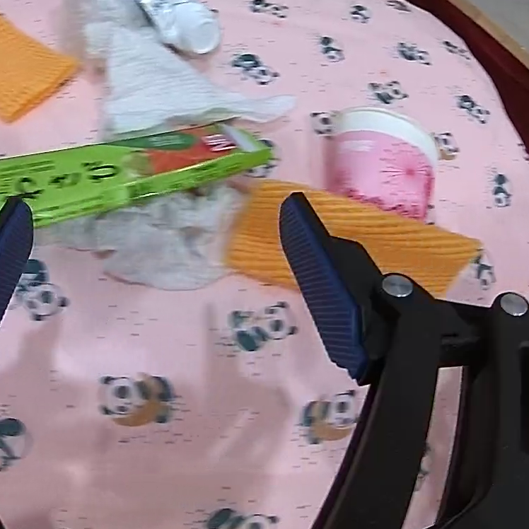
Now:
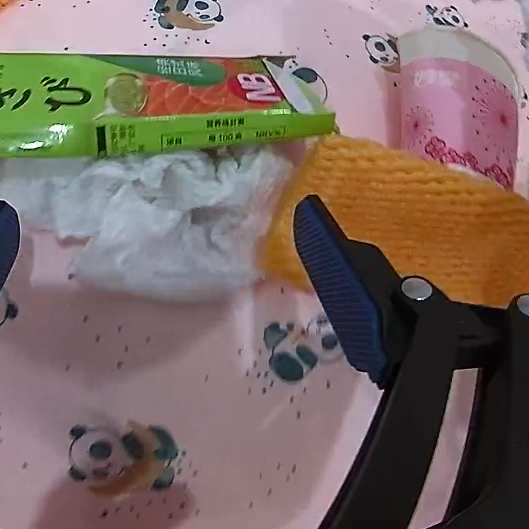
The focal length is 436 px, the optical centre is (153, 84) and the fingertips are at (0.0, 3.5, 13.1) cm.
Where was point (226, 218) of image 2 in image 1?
[203, 234]
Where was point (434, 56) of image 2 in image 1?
[357, 129]
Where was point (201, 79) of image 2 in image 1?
[182, 145]
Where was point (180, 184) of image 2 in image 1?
[172, 214]
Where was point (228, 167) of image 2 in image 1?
[202, 201]
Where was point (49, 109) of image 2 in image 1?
[93, 182]
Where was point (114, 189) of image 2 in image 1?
[131, 219]
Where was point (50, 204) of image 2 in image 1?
[91, 231]
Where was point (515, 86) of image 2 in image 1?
[430, 145]
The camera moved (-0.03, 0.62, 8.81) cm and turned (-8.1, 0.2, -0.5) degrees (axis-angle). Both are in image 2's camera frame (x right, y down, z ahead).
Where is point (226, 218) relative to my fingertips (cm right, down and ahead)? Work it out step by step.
Match in image 1: (203, 234)
Lens distortion: too large to triangulate
Depth by eye ≈ 14.6 cm
Right of the camera ≈ 2.6 cm
Down from the camera ≈ 4.7 cm
From the fingertips = (right, down, depth) − fingertips = (2.6, 4.7, 14.6) − (0.0, 3.5, 13.1) = (2.6, 1.2, 1.5) cm
Is that point where the fingertips would close? maybe
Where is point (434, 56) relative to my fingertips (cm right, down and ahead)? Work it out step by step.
Match in image 1: (357, 129)
Lens distortion: too large to triangulate
Depth by eye ≈ 17.1 cm
Right of the camera ≈ 13.0 cm
Down from the camera ≈ -1.3 cm
From the fingertips = (right, down, depth) − fingertips = (13.0, -1.3, 17.1) − (0.0, 3.5, 13.1) = (13.0, -4.8, 4.0) cm
Is that point where the fingertips would close? no
